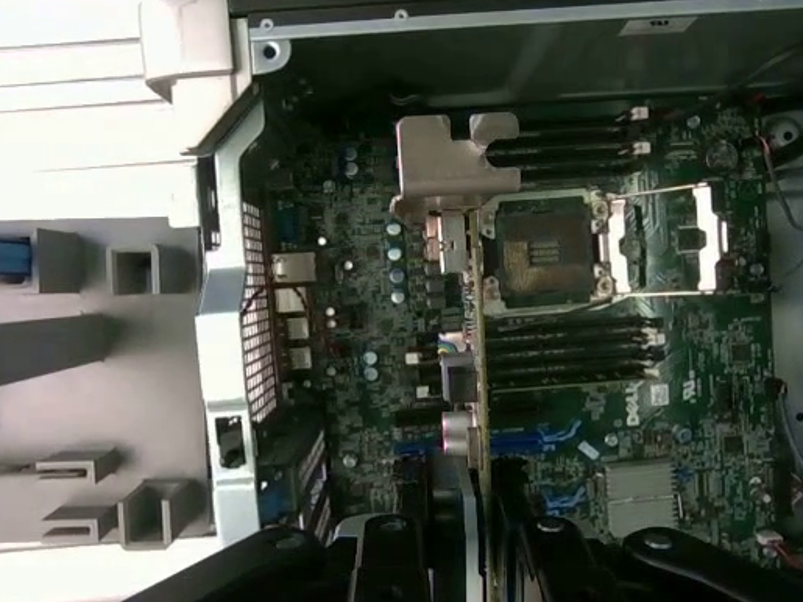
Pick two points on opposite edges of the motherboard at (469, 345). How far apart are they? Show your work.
Real size: about 30.2 cm
Endpoints: (286, 352), (771, 334)
Apparent size = sqrt((771 - 286)^2 + (352 - 334)^2) = 485 px
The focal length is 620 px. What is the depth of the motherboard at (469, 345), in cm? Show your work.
Depth = focal length * real size / apparent size = 620 * 30.2 / 485 = 38.6 cm
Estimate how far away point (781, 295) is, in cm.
40.0
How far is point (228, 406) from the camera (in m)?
0.230
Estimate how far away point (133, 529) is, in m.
0.360
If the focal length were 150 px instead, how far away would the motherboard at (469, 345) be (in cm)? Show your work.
Depth = focal length * real size / apparent size = 150 * 30.2 / 485 = 9.3 cm
